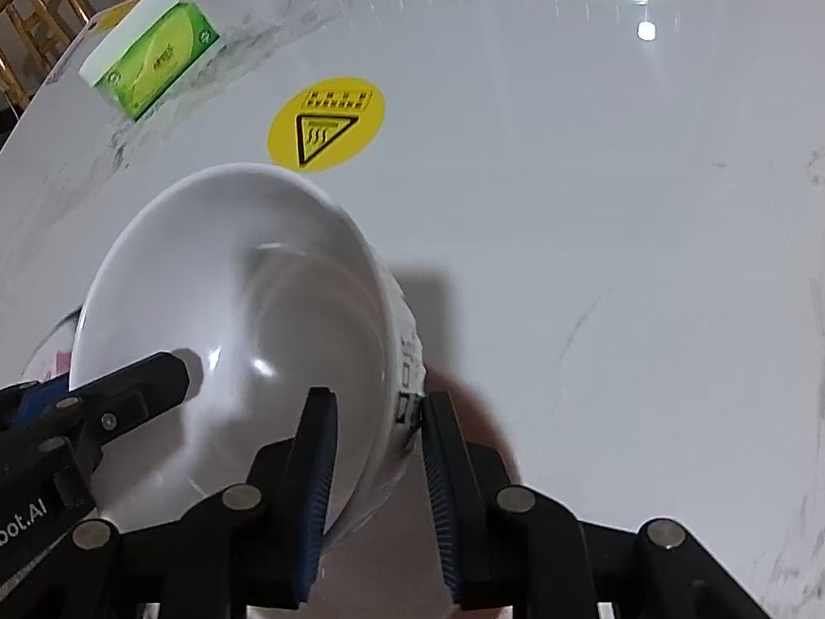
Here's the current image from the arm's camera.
Of the white bowl near column 242, row 271 and the round yellow warning sticker near column 327, row 121, the camera is closer to the white bowl.
The round yellow warning sticker near column 327, row 121 measures 99mm across.
The white bowl near column 242, row 271 lies at a distance from the round yellow warning sticker near column 327, row 121 of about 238mm.
